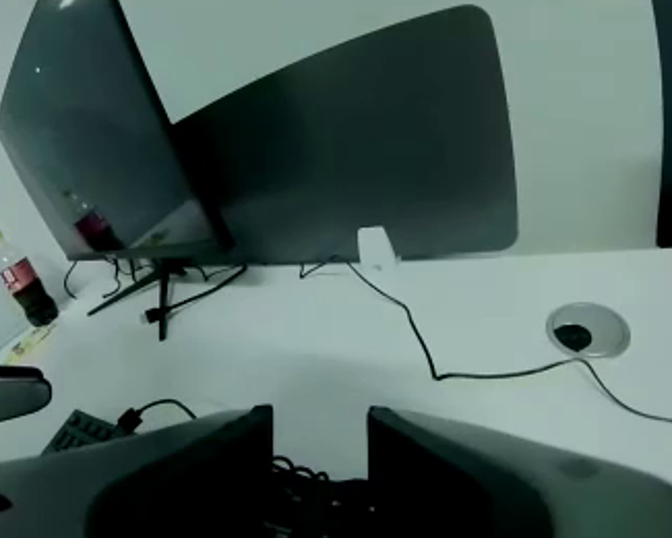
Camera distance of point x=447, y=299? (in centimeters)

30.4

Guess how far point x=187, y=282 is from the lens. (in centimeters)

54.6

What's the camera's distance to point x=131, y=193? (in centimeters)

33.0

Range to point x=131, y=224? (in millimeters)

372

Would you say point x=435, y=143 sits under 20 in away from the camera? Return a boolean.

true

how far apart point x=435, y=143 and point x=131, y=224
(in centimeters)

38.5

